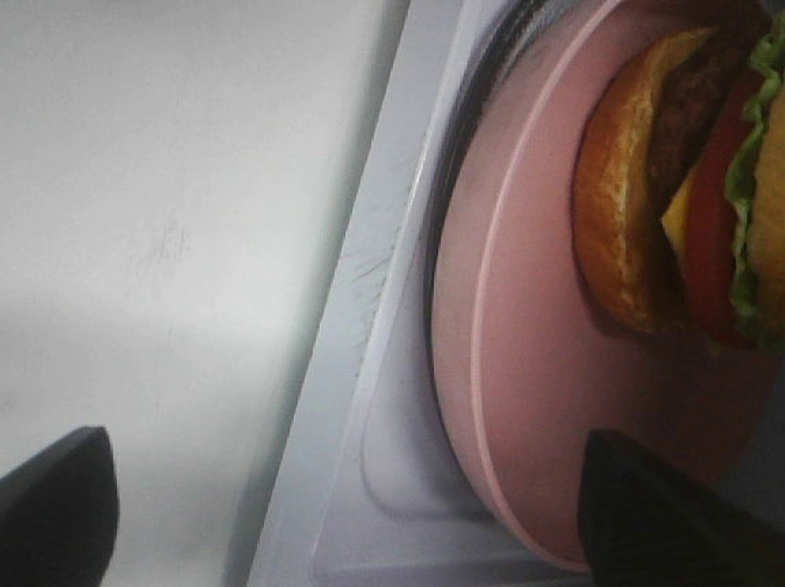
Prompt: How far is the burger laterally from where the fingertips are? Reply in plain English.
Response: For the burger: 4.0 inches right.

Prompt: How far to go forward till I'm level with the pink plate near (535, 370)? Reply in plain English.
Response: Something like 4.5 inches.

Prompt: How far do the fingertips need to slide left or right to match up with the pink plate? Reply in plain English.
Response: 2.7 inches right, roughly.

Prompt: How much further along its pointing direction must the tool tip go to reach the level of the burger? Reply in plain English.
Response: 4.0 inches along the approach axis.

